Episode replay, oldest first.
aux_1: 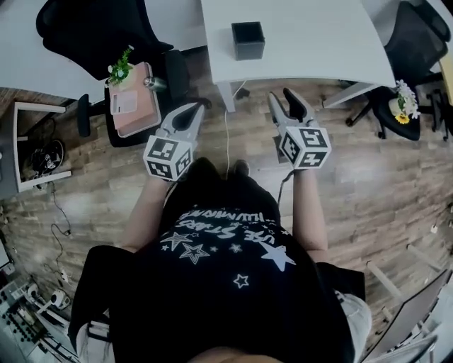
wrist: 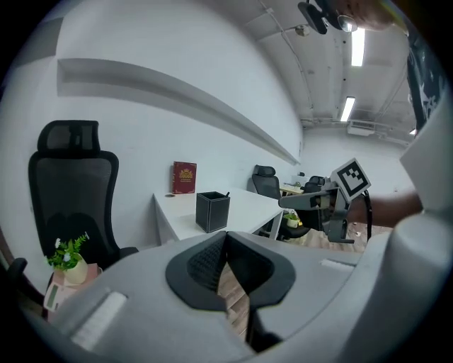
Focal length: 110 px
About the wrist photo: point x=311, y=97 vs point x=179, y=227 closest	Point x=179, y=227.
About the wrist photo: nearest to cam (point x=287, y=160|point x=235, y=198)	Point x=235, y=198.
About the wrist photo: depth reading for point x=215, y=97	66.6 cm.
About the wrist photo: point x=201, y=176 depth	88.3 cm.
